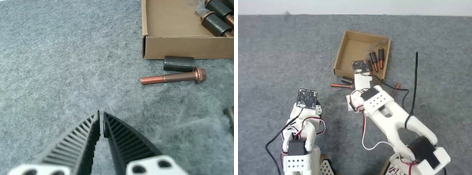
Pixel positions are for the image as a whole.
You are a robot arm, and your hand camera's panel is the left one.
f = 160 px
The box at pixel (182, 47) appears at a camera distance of 20 centimeters.
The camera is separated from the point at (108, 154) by 17 centimeters.
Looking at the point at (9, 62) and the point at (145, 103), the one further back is the point at (9, 62).
